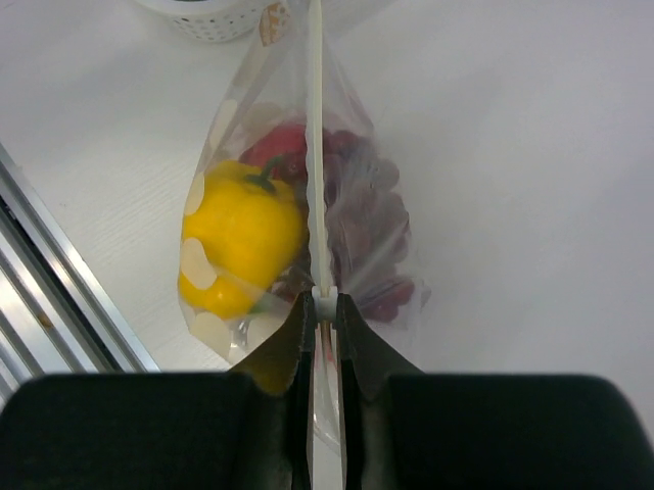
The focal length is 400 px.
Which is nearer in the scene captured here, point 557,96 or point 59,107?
point 59,107

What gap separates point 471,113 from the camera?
1.319 ft

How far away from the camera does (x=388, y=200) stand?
38.3cm

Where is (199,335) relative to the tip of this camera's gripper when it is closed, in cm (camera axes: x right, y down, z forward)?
(-6.9, 2.7, 6.7)

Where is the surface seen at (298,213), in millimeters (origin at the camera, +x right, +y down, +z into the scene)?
(-18, -20, 227)

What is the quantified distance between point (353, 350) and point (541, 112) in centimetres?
41.4

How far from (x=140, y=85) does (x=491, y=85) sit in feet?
1.134

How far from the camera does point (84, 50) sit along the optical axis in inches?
14.77

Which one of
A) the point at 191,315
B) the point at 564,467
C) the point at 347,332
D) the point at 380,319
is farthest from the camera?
the point at 380,319

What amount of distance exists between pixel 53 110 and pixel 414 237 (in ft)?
1.188

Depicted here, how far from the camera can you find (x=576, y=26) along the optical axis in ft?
1.360

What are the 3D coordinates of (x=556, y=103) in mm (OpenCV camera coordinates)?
(233, -151, 409)

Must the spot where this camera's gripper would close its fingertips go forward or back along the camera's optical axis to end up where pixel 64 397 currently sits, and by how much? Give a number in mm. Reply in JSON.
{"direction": "back", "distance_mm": 116}

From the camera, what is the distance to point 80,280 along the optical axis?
14.47 inches

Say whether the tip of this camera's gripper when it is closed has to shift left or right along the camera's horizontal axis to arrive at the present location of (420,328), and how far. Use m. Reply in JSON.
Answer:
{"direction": "right", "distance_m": 0.088}

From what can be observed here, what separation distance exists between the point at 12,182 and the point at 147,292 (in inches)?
6.35

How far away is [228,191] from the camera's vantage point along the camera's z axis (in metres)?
0.217

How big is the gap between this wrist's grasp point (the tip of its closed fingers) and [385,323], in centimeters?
23.1

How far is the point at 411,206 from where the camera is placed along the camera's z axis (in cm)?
39.3

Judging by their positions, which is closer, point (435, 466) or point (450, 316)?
point (435, 466)

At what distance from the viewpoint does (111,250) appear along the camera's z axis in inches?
14.55

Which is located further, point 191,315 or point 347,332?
point 191,315

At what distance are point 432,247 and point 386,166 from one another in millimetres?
91

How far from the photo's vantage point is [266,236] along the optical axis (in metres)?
0.215

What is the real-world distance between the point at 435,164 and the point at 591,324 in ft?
0.742

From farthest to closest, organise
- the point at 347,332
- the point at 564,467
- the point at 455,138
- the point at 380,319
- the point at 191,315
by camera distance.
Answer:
1. the point at 455,138
2. the point at 380,319
3. the point at 191,315
4. the point at 347,332
5. the point at 564,467

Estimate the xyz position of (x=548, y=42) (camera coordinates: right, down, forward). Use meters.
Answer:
(0.226, -0.216, 0.412)
